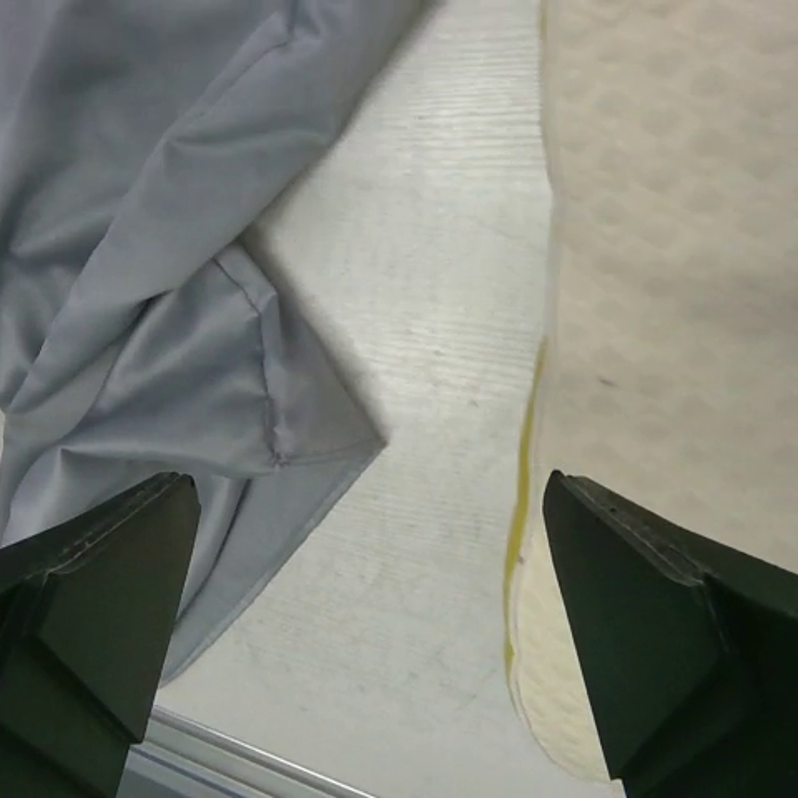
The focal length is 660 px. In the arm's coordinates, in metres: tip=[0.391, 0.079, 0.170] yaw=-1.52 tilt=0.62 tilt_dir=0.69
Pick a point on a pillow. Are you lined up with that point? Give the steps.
Pillow: at (724, 250)
Spot straight below the gripper: (509, 310)
Offset right in the image ≈ 0.074 m
Offset up in the image ≈ 0.043 m
Image right, in the arm's axes = (cos(yaw), sin(yaw)) = (cos(-1.52), sin(-1.52)) = (0.051, -0.999)
Image up, in the arm's axes = (-sin(yaw), cos(yaw)) = (0.999, 0.051)
Move = offset right × image right + offset up × image up = 0.074 × (0.051, -0.999) + 0.043 × (0.999, 0.051) = (0.047, -0.072) m
New position = tip + move = (0.391, 0.079) + (0.047, -0.072) = (0.438, 0.007) m
Distance to move = √(0.047² + (-0.072)²) = 0.086 m
Lined up (within 0.02 m)? 0.086 ≥ 0.02, so no
